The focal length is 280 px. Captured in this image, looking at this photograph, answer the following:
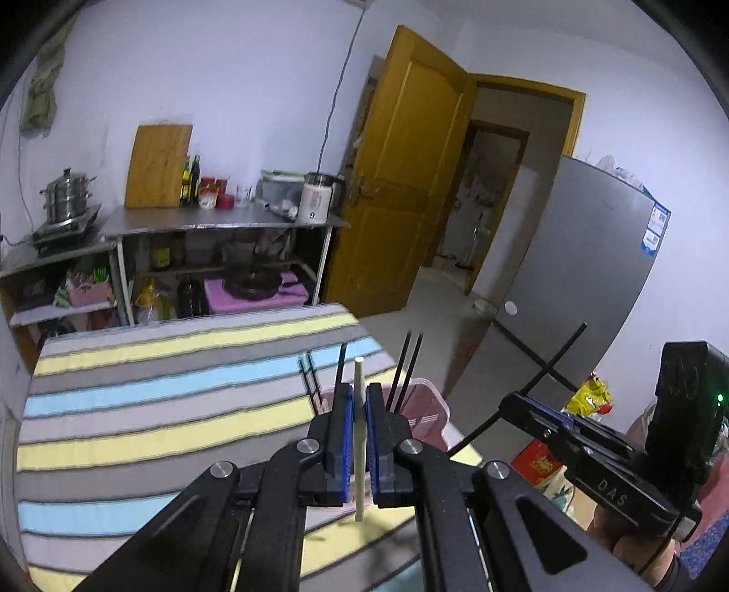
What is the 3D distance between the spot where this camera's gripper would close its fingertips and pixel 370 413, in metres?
0.029

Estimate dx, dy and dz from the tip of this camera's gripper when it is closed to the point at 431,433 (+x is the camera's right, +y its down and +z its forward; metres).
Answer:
(0.089, 0.113, 0.197)

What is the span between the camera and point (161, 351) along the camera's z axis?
0.424 metres

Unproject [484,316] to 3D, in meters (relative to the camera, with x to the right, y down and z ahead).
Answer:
(1.259, -0.010, 2.682)

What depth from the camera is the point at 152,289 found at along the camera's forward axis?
1.215m

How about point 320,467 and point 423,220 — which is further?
point 423,220

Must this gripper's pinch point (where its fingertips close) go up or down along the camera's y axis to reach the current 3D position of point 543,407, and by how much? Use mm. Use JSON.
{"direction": "down", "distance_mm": 25}

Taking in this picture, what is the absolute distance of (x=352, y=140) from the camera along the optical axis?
155.8cm

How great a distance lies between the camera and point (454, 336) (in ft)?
7.225

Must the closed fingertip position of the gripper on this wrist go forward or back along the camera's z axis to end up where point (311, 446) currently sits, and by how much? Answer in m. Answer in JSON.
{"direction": "back", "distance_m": 0.051}

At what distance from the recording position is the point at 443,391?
160.5 centimetres

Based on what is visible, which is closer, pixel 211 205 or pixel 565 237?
pixel 565 237

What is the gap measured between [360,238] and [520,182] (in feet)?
6.538

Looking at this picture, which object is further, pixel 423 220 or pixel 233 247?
pixel 423 220

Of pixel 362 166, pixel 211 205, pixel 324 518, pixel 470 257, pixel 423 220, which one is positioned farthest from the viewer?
pixel 470 257

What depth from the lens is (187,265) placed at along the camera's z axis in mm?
1271

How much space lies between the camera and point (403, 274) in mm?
2086

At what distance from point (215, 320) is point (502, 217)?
294.3 centimetres

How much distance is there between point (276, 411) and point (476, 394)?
3.562ft

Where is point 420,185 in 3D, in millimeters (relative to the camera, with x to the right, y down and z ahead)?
(389, -864, 1656)

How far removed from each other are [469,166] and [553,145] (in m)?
1.348

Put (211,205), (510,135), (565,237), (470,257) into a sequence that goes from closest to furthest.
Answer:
(565,237) < (211,205) < (510,135) < (470,257)

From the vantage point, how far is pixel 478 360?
1206mm

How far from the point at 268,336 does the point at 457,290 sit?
114.46 inches

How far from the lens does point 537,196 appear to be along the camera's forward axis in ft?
7.173

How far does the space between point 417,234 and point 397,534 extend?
189.7cm

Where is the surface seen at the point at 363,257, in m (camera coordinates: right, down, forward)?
(0.017, -0.373, 1.732)
